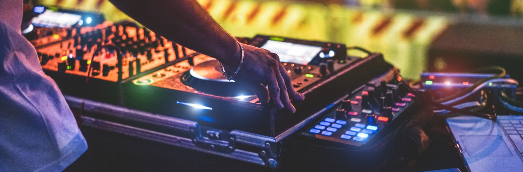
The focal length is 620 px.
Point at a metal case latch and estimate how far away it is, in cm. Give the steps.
Position in the image: (213, 139)
Endpoints: (191, 133), (235, 145)
Size in pixels = √((235 - 191)² + (145 - 133)²) = 46 px
Real size ≈ 8.8 cm
Depth = focal length × real size / size in pixels = 620 × 8.8 / 46 = 118.6 cm
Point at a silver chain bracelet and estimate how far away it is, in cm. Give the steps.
Position in the image: (236, 70)
Endpoints: (225, 77), (243, 47)
Size in pixels = √((243 - 225)² + (77 - 47)²) = 35 px
Real size ≈ 6.2 cm
Depth = focal length × real size / size in pixels = 620 × 6.2 / 35 = 109.8 cm
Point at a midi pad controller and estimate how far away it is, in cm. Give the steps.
Position in the image: (363, 114)
Endpoints: (301, 134), (410, 93)
Size in pixels = √((410 - 301)² + (134 - 93)²) = 116 px
Real size ≈ 22.1 cm
Depth = focal length × real size / size in pixels = 620 × 22.1 / 116 = 118.1 cm
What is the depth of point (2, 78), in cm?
108.0
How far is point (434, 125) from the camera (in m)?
1.329
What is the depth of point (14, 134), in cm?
110.3
